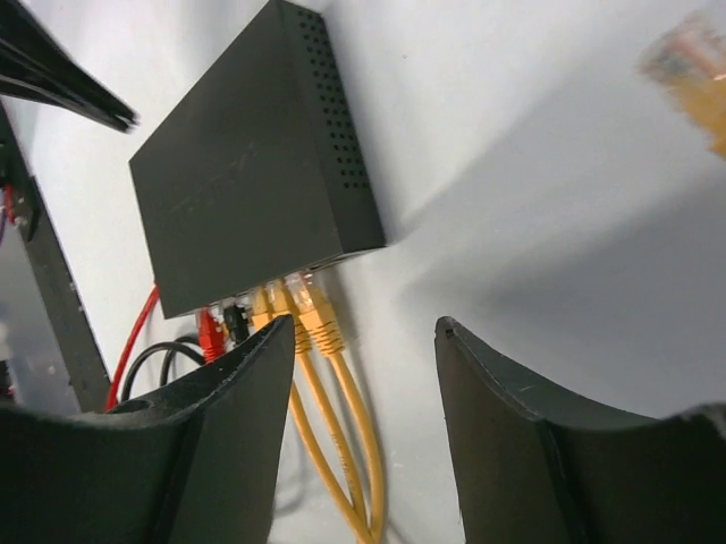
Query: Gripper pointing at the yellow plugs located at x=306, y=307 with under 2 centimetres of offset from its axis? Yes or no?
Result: No.
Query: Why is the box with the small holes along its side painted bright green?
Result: The box isn't green; it's black.
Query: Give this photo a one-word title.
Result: Connected
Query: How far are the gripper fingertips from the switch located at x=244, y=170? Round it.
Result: About 9 centimetres.
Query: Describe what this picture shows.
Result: A black box with perforated holes along one side sits on a white surface with yellow, red and black cables plugged into it, while dark gripper fingers reach in from the bottom of the view.
